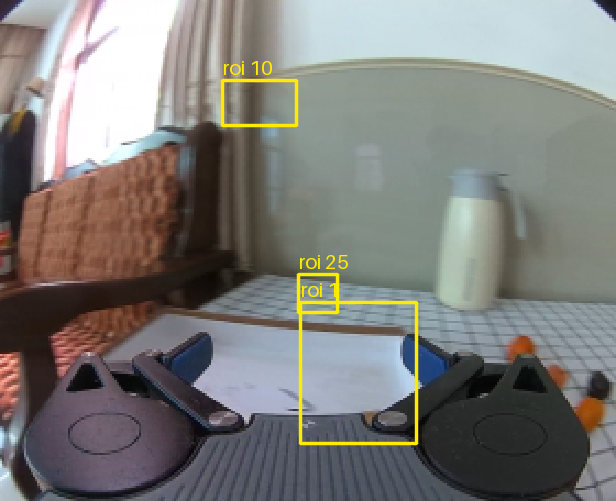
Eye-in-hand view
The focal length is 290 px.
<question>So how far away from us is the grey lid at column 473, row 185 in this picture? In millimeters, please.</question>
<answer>460</answer>
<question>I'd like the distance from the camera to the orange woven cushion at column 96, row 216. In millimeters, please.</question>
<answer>730</answer>
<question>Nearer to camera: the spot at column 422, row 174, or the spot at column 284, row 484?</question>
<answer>spot at column 284, row 484</answer>
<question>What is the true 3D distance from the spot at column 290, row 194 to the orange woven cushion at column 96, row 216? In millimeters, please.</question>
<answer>631</answer>
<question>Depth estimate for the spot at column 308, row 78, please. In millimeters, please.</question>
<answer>647</answer>
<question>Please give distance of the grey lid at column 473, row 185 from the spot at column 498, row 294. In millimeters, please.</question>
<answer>292</answer>
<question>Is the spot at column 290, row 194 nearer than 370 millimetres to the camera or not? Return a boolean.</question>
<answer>False</answer>
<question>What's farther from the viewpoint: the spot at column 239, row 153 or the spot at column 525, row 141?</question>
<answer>spot at column 239, row 153</answer>
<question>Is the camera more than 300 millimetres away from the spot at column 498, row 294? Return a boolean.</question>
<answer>True</answer>
